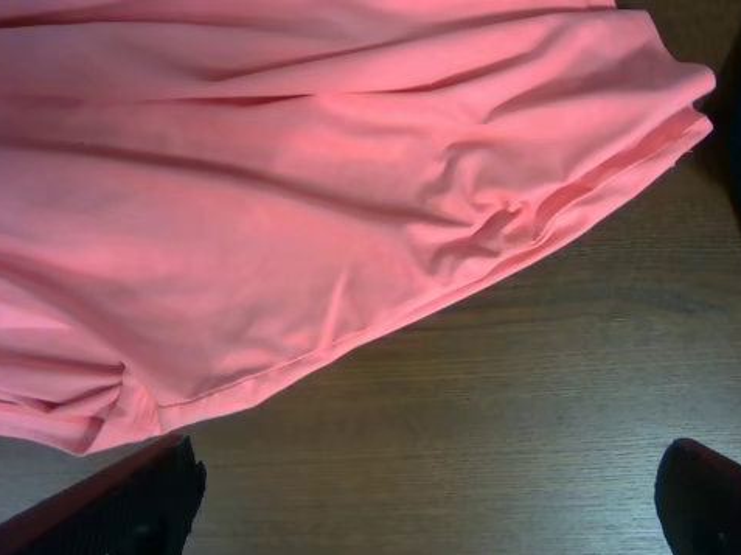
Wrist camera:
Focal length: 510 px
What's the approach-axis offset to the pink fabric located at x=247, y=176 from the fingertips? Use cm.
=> roughly 19.7 cm
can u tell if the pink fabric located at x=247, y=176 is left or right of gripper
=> left
